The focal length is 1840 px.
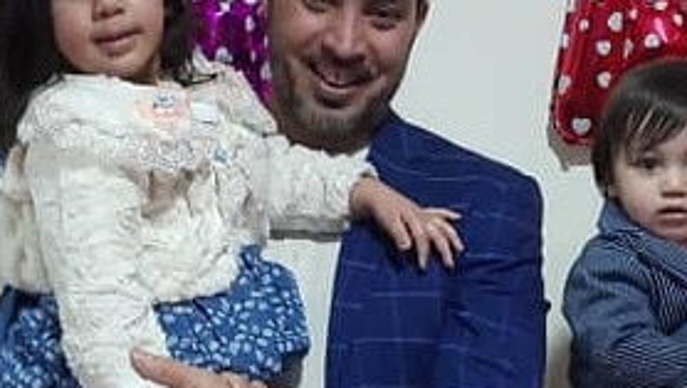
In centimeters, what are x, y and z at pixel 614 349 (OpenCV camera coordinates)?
(28, 16, 189)

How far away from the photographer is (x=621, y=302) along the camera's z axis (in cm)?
192

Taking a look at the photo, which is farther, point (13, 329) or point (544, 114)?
point (544, 114)

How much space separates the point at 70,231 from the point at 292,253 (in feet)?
1.15

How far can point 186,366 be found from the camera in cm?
172

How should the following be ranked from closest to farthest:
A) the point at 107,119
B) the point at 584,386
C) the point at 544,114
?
the point at 107,119
the point at 584,386
the point at 544,114

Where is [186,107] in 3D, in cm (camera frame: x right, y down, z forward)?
(-15, -8, 177)

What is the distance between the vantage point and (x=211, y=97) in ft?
6.09

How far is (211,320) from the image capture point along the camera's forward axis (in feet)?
5.83

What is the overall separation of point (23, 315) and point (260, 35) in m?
0.58

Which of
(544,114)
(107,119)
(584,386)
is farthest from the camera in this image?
(544,114)

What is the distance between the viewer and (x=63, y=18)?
5.79 ft

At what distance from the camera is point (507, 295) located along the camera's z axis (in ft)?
6.17

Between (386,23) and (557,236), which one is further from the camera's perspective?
(557,236)

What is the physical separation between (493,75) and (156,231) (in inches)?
31.3

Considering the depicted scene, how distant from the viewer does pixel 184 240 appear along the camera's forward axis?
1.76m

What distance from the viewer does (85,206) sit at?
1.67m

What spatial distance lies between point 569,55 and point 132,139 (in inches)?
31.6

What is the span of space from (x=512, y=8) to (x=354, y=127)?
0.51m

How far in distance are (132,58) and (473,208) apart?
1.31 ft

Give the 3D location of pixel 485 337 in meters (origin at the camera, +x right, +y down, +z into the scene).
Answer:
(0.14, 0.14, 1.85)

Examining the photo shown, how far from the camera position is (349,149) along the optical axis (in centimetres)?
201

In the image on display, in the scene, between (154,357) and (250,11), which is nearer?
(154,357)
